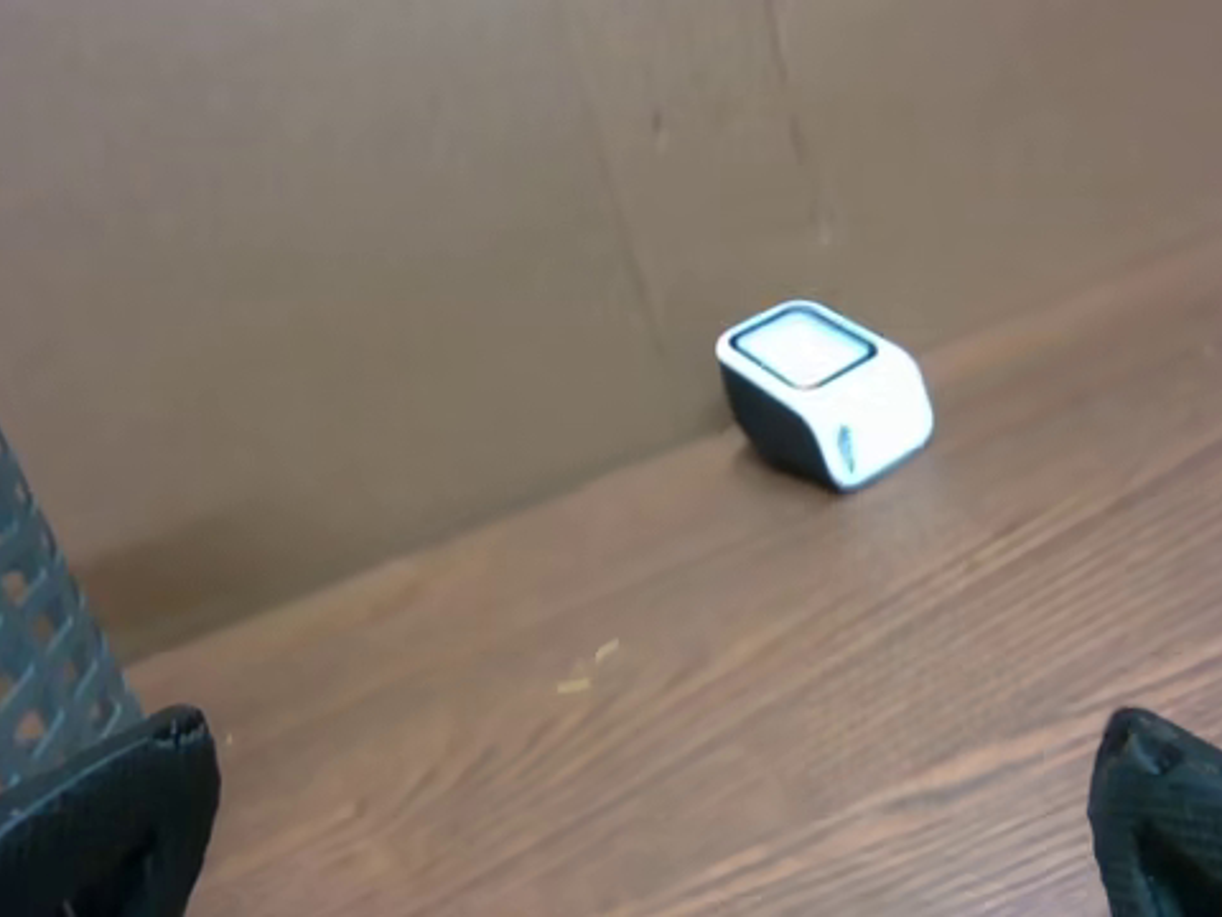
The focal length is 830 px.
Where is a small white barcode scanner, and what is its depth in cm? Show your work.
Pixel: (826, 396)
Edges: (744, 434), (908, 352)
Size in pixels = √((908 - 744)² + (434 - 352)²) = 183 px
Real size ≈ 12.1 cm
Distance from the camera = focal length × real size / size in pixels = 830 × 12.1 / 183 = 54.9 cm
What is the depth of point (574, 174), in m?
0.58
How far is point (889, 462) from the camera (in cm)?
52.3
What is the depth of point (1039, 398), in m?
0.55
